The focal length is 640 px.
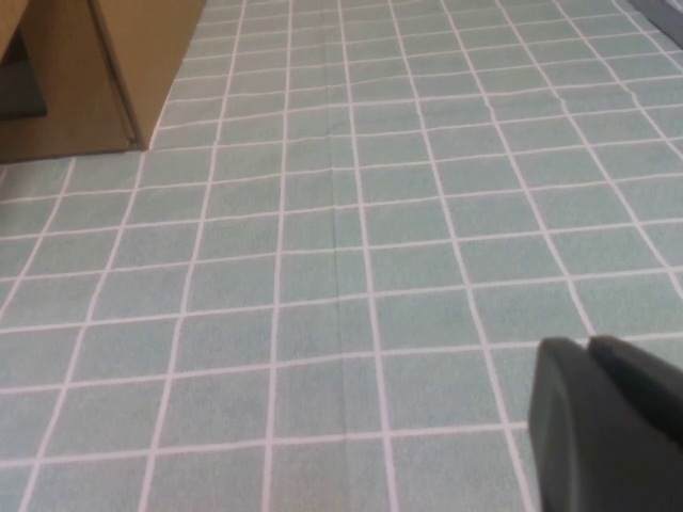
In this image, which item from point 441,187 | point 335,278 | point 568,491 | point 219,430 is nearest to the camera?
point 568,491

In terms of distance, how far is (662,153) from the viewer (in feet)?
1.276

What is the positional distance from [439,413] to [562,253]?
4.71 inches

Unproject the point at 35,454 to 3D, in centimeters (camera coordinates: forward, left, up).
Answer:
(26.8, 12.2, -7.9)

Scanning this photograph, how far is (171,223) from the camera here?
0.382 meters

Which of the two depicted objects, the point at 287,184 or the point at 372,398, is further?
the point at 287,184

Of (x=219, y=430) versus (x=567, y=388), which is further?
(x=219, y=430)

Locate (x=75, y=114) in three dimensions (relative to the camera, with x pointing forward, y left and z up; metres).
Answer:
(0.424, 0.168, 0.097)

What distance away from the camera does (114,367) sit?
300mm

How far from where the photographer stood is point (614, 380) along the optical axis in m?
0.089

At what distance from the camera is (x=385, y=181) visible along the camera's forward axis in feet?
1.293

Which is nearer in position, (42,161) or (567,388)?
(567,388)

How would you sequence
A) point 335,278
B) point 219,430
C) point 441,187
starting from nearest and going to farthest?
point 219,430, point 335,278, point 441,187

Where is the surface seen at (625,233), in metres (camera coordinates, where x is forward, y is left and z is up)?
(0.338, -0.152, 0.016)

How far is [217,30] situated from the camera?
1.990 ft

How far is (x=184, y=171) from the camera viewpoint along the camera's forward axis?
424mm

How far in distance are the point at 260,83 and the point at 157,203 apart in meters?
0.164

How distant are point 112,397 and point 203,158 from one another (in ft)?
0.648

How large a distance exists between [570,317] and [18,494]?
245 millimetres

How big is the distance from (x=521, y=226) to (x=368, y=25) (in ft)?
1.029

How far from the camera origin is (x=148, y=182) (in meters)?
0.417

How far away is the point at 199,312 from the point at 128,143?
17.5 centimetres

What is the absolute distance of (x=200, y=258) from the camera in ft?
1.161
